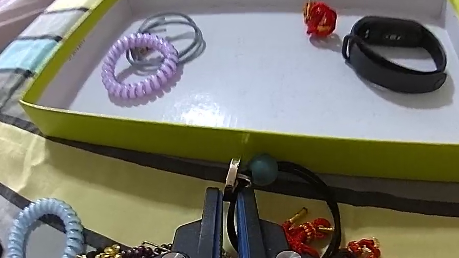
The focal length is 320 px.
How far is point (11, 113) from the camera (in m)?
0.218
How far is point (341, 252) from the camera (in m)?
0.113
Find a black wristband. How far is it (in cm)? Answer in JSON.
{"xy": [392, 32], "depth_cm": 17.6}
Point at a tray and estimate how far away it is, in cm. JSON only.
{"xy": [264, 87], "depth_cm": 18.2}
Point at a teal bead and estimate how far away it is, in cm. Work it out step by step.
Location: (264, 171)
Endpoints: (259, 154), (267, 185)
Size in the image = √((267 - 259)² + (185 - 154)²) = 32 px
True size ≈ 1.4 cm
Depth = focal length · true size / size in the image = 320 · 1.4 / 32 = 14.0 cm
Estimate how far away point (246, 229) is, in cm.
9.4
